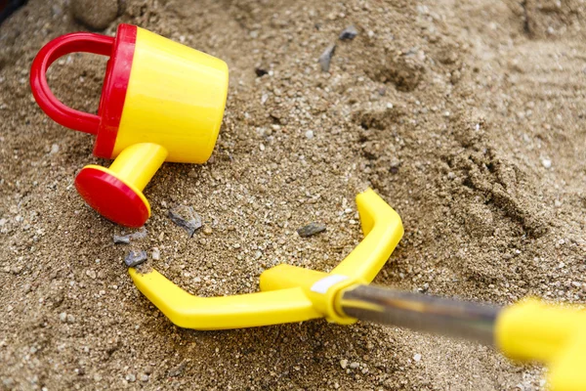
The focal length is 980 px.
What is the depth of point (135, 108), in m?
0.730
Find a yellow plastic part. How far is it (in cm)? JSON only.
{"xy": [283, 283], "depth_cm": 73.0}
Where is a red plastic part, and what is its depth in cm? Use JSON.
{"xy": [115, 90], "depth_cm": 72.3}
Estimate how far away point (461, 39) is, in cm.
87.6
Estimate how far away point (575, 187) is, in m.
0.827
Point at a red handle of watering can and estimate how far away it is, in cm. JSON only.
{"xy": [44, 88], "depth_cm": 73.9}
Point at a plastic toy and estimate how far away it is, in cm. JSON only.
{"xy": [138, 112], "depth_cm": 73.2}
